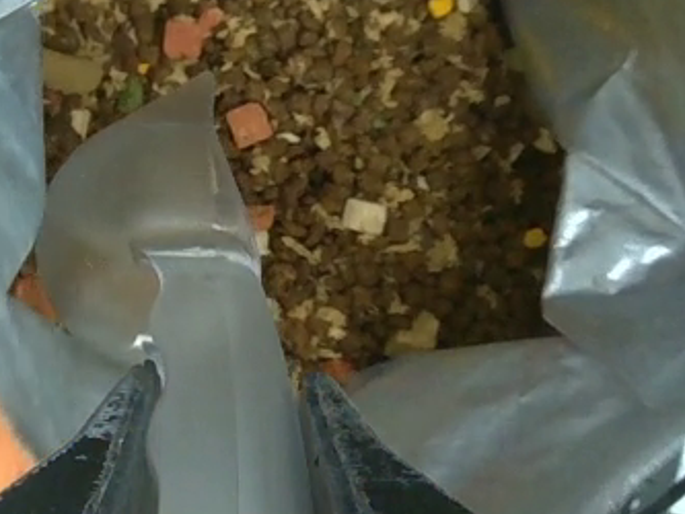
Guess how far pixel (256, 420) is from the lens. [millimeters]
130 millimeters.
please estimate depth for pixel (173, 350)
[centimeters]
14.2 centimeters.
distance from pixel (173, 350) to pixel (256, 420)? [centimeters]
2.1 centimeters.
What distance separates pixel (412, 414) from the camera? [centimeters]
24.0 centimeters.
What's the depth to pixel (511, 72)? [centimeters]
30.4 centimeters.
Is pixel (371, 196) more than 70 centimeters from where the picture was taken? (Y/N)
N.
